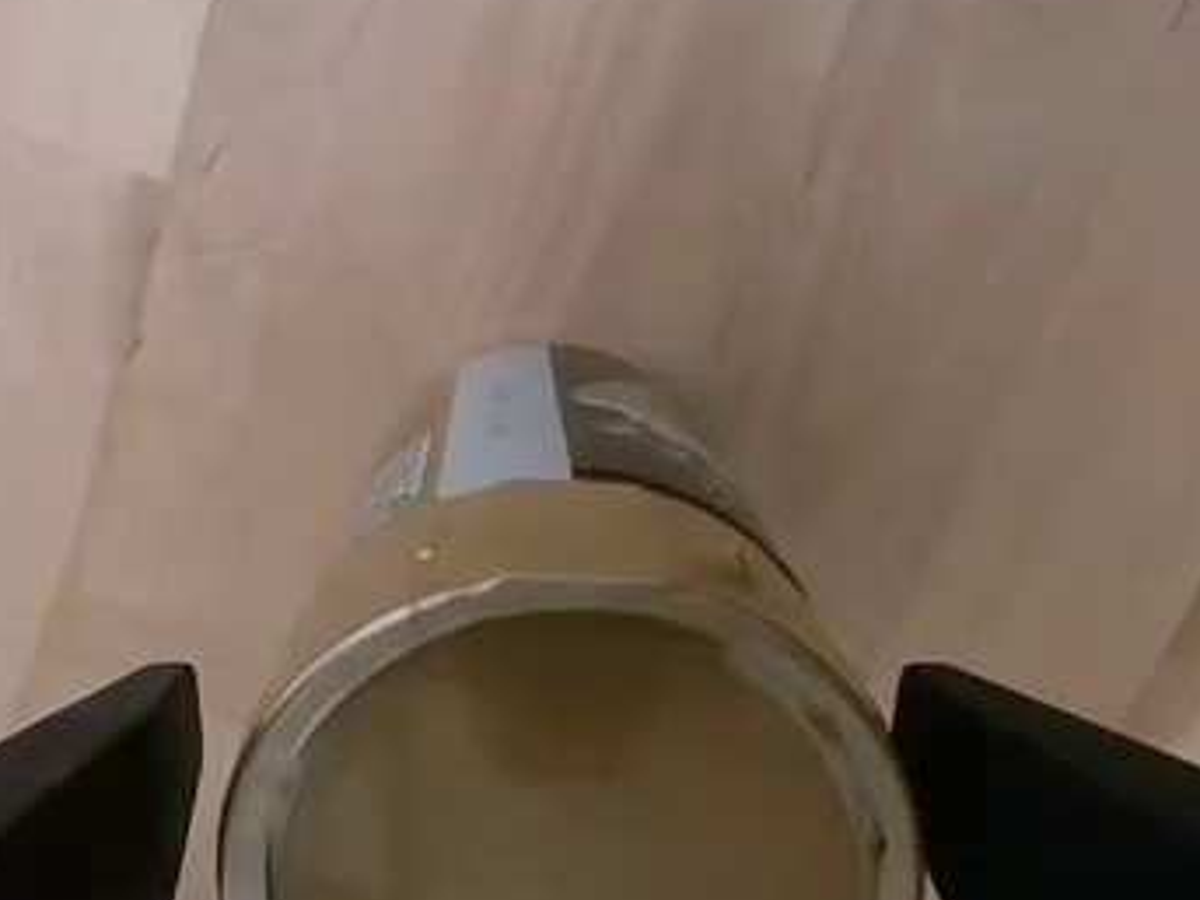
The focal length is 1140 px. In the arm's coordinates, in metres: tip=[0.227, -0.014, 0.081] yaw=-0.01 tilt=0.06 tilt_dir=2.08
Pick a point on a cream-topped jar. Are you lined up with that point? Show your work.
Cream-topped jar: at (572, 810)
Going straight down, the gripper lands at: (540, 730)
Offset right in the image ≈ 0.002 m
Offset up in the image ≈ 0.002 m
Image right, in the arm's axes = (cos(yaw), sin(yaw)) = (cos(-0.01), sin(-0.01)) = (1.000, -0.010)
Image up, in the arm's axes = (-sin(yaw), cos(yaw)) = (0.010, 1.000)
Move = offset right × image right + offset up × image up = 0.002 × (1.000, -0.010) + 0.002 × (0.010, 1.000) = (0.002, 0.002) m
Target = tip + move = (0.227, -0.014) + (0.002, 0.002) = (0.229, -0.012) m
Distance to move = √(0.002² + 0.002²) = 0.003 m
Lined up (within 0.02 m)? 0.003 < 0.02, so yes
